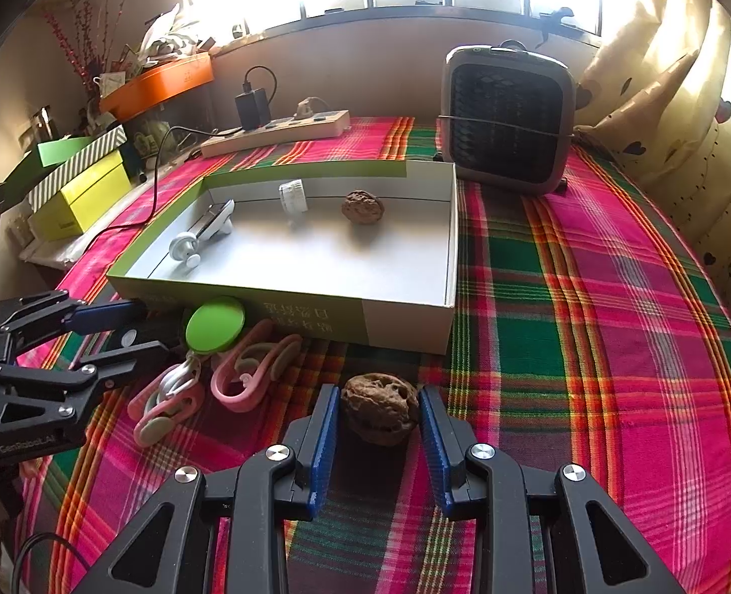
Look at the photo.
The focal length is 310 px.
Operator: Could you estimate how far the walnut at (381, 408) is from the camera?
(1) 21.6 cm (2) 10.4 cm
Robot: 2
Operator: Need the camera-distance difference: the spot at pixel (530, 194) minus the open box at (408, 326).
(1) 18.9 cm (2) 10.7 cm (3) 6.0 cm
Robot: 2
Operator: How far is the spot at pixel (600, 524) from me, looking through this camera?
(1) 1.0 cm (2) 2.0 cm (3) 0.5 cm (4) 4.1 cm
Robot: 4
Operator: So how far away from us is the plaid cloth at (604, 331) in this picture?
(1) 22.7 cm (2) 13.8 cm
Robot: 2
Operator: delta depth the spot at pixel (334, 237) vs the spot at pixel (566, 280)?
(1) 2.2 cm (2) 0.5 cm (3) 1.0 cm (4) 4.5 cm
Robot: 4
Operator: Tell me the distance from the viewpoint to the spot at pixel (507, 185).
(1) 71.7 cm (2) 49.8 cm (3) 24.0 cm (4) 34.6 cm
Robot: 3
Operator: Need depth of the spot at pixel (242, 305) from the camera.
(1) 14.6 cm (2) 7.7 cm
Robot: 1
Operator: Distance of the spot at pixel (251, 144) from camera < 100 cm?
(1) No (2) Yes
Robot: 2
